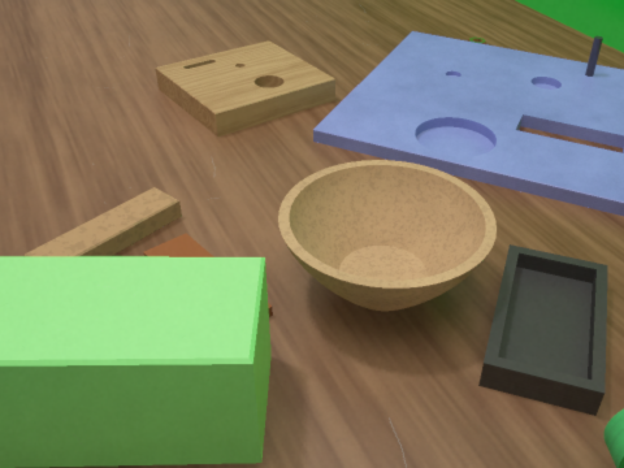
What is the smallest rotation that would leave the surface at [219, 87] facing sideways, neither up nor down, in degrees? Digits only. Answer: 90
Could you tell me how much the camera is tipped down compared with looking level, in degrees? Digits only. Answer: 37
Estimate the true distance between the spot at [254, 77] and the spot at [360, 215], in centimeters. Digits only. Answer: 18.0
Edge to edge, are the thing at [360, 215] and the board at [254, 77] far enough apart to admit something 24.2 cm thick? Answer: no
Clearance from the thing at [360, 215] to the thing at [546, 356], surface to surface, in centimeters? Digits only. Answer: 1.8
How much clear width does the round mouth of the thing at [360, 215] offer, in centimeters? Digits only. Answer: 8.5
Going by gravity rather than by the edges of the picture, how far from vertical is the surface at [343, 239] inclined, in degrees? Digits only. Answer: 41
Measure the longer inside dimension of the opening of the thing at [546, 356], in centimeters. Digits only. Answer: 7.0
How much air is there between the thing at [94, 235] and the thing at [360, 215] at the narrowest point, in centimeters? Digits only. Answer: 7.5
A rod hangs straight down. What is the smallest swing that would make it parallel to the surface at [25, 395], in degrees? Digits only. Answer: 0
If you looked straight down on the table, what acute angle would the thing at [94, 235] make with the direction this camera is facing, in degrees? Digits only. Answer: 41
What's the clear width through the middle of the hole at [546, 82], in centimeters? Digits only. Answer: 2.2
